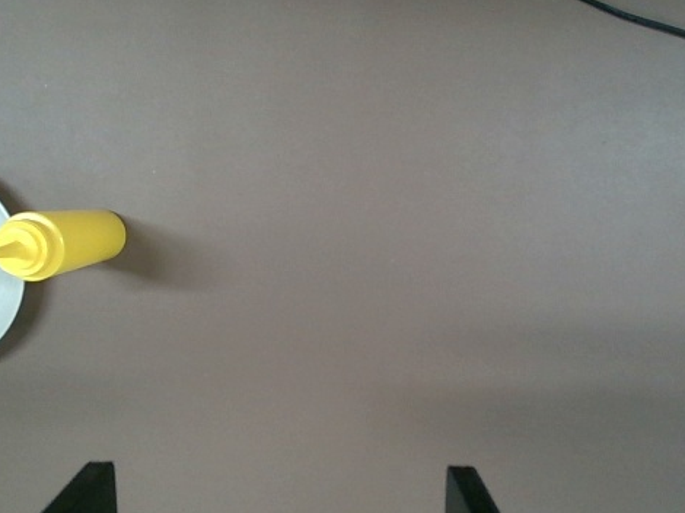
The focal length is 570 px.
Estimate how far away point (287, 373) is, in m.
0.539
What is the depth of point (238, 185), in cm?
51.9
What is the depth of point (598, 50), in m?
0.508
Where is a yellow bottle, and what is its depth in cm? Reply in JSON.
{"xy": [42, 245], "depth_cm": 38.0}
